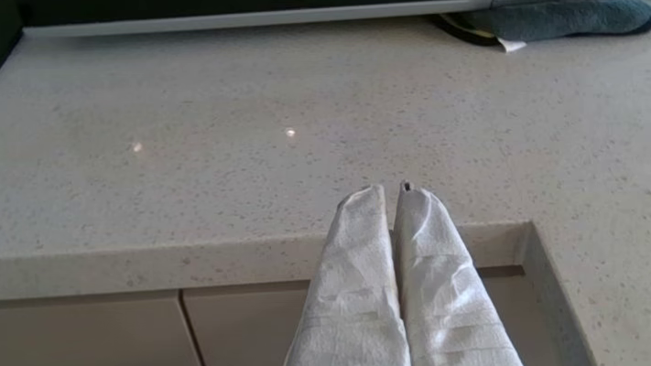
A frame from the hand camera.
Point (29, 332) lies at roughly 400 mm from the camera.
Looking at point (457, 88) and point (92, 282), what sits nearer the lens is point (92, 282).
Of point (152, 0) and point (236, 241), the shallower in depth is point (236, 241).
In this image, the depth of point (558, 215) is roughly 341 mm.
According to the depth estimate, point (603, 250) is 320 mm from the camera.
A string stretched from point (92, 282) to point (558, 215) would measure 284 mm.
